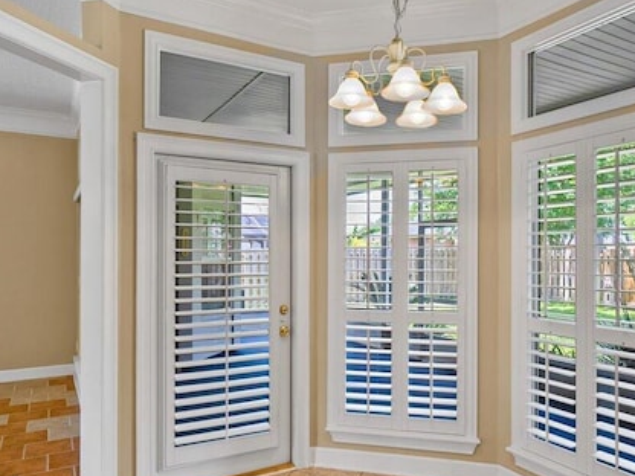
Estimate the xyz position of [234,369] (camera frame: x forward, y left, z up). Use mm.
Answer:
(3079, 507, -821)

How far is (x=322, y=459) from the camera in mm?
3247

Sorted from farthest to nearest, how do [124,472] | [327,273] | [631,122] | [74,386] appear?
1. [74,386]
2. [327,273]
3. [124,472]
4. [631,122]

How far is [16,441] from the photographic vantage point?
3864 millimetres

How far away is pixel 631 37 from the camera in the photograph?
234 cm

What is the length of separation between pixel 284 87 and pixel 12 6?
150 cm

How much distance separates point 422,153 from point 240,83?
4.01 ft

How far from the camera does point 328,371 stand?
128 inches

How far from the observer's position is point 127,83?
2876 mm

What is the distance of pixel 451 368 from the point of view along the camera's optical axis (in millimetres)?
3000

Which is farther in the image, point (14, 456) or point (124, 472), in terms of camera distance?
point (14, 456)

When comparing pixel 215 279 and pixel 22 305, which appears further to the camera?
pixel 22 305

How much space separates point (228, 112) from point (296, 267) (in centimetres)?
106

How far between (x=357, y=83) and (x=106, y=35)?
1.66m

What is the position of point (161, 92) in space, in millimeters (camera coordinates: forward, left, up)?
(2978, 893, 837)

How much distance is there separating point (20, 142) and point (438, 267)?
16.2 feet

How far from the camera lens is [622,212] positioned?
2.26m

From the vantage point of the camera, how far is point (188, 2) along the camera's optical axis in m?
3.02

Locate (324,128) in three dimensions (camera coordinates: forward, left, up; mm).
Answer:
(3314, -55, 718)

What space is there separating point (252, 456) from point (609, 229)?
2.48m

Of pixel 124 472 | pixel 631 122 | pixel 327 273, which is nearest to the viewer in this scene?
pixel 631 122

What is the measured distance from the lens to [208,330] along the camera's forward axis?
9.92 ft

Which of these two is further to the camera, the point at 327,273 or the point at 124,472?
the point at 327,273
